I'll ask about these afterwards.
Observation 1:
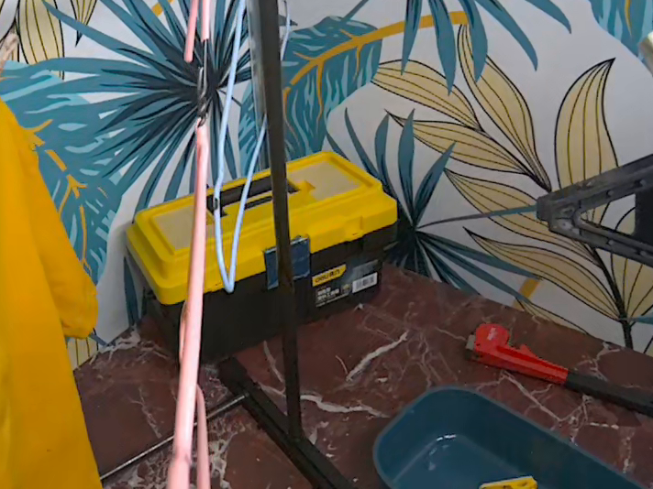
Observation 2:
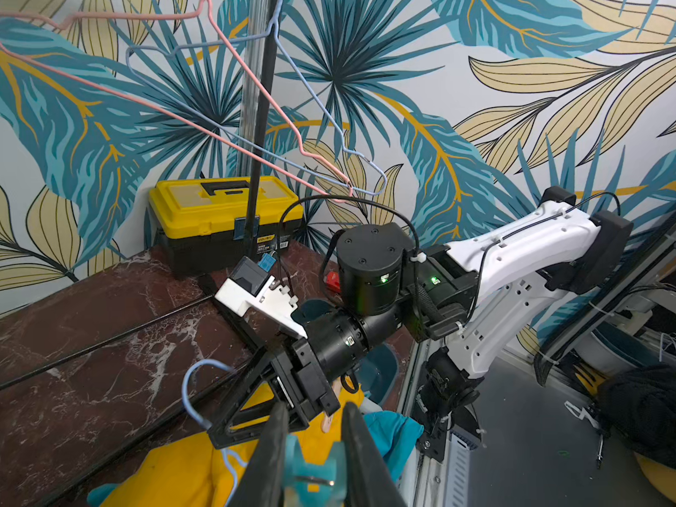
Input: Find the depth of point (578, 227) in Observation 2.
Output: The camera's distance to point (578, 227) in Observation 2 comes out to 369 mm.
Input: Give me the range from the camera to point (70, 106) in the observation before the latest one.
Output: Seen from the camera, point (70, 106) in the observation before the latest one lies at a depth of 759 mm.
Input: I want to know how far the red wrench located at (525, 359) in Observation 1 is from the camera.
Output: The photo places the red wrench located at (525, 359) in Observation 1 at a depth of 867 mm.
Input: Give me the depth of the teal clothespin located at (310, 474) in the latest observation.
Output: Looking through the camera, the teal clothespin located at (310, 474) in the latest observation is about 74 mm away.
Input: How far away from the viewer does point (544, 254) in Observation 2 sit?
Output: The scene depth at point (544, 254) in Observation 2 is 364 mm.
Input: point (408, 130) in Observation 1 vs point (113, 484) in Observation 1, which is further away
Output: Of the two, point (408, 130) in Observation 1 and point (113, 484) in Observation 1, the farther is point (408, 130) in Observation 1.
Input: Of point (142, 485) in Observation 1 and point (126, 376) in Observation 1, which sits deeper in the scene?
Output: Between point (142, 485) in Observation 1 and point (126, 376) in Observation 1, the one lying at greater depth is point (126, 376) in Observation 1.
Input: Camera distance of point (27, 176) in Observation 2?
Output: Seen from the camera, point (27, 176) in Observation 2 lies at a depth of 446 mm.
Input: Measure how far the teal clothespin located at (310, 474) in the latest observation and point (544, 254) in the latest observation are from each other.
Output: The vector from the teal clothespin located at (310, 474) in the latest observation to point (544, 254) in the latest observation has a length of 388 mm.
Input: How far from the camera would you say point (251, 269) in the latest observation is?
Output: The estimated depth of point (251, 269) in the latest observation from the camera is 253 mm.
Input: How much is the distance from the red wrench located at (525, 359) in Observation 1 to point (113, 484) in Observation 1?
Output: The distance of the red wrench located at (525, 359) in Observation 1 from point (113, 484) in Observation 1 is about 534 mm.
